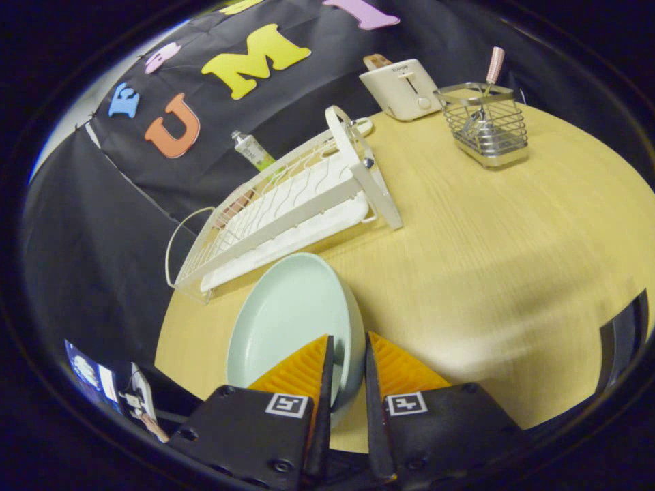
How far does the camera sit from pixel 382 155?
365mm

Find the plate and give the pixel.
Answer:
(288,320)

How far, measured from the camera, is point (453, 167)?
237 mm

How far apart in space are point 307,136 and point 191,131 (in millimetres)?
513

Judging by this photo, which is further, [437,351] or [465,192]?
[465,192]

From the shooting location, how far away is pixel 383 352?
10.7 centimetres

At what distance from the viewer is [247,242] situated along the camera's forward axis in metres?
0.238

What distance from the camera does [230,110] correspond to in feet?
1.971

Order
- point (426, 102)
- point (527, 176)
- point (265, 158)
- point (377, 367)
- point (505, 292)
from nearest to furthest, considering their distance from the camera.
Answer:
point (377, 367) → point (505, 292) → point (527, 176) → point (426, 102) → point (265, 158)

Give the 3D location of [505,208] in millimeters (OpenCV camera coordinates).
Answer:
(168, -43, 155)

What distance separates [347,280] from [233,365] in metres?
0.175

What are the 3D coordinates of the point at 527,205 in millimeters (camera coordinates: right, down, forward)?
(188, -47, 139)

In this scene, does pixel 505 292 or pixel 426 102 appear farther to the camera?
pixel 426 102

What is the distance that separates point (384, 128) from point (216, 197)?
2.670ft

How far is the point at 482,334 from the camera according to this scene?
0.349 ft

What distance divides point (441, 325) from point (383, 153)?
0.353 m

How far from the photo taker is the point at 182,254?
95.2cm

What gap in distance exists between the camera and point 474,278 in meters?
0.138
